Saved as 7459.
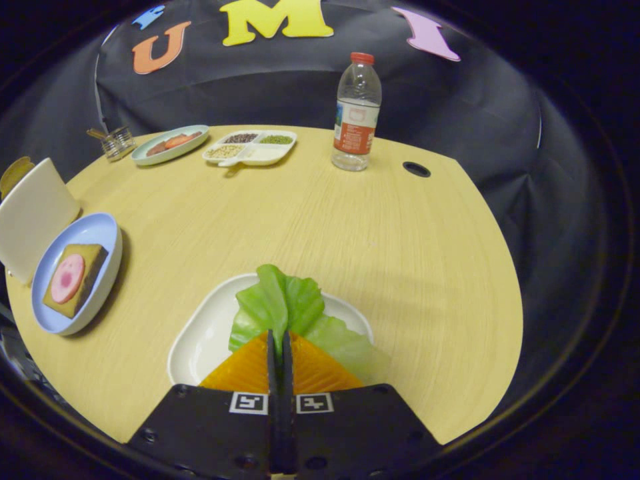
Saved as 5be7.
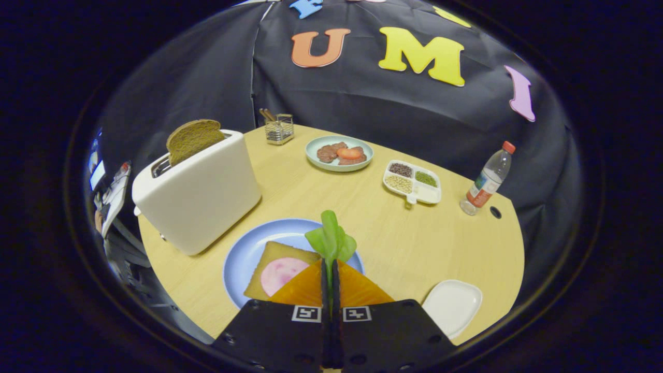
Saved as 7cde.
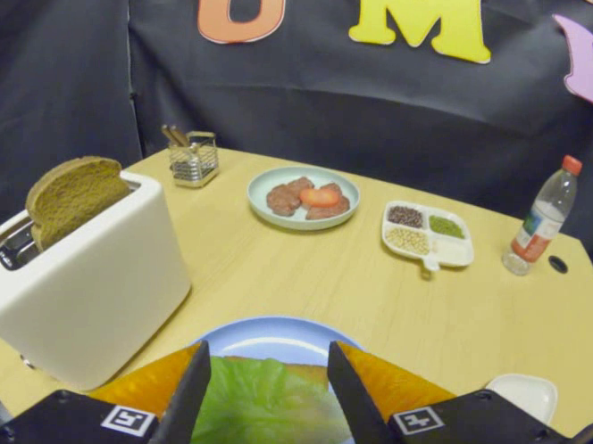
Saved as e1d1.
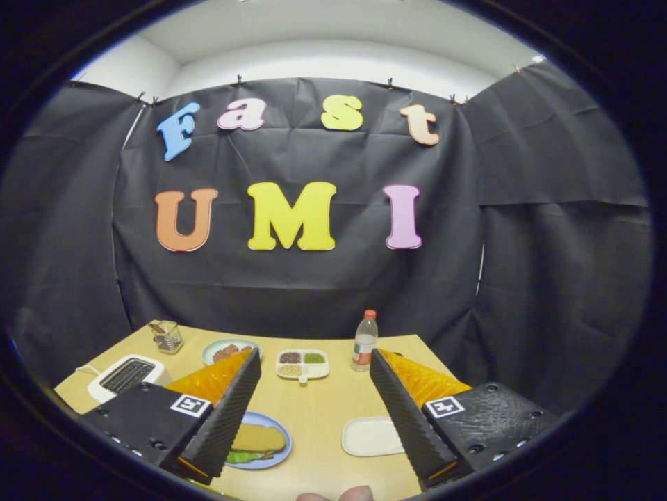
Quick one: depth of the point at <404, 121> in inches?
32.5in or so.
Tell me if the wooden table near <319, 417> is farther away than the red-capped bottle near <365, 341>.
No
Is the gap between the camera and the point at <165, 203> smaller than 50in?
Yes
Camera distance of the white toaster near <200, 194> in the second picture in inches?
Estimated at 6.9in.
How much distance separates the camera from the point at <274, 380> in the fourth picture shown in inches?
The camera is 20.0in from the point at <274, 380> in the fourth picture shown.
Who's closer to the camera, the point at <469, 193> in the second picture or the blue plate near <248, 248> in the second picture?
The blue plate near <248, 248> in the second picture is closest.
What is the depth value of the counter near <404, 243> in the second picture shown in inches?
Its depth is about 10.6in.
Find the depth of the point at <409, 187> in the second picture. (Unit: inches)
The point at <409, 187> in the second picture sits about 14.8in away.
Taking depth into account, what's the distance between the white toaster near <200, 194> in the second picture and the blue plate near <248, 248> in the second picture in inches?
About 4.8in.
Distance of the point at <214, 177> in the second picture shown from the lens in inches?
The depth is 7.6in.
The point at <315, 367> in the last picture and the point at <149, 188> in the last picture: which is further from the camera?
The point at <149, 188> in the last picture is the farther one.
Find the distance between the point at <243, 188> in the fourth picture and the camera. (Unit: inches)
31.9in, roughly.
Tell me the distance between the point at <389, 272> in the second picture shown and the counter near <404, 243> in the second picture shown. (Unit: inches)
They're about 2.9in apart.
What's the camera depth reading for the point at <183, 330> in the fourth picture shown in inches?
The depth is 26.9in.
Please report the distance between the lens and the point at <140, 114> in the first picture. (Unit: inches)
Somewhere near 19.0in.
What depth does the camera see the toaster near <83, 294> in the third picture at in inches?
Approximately 6.5in.
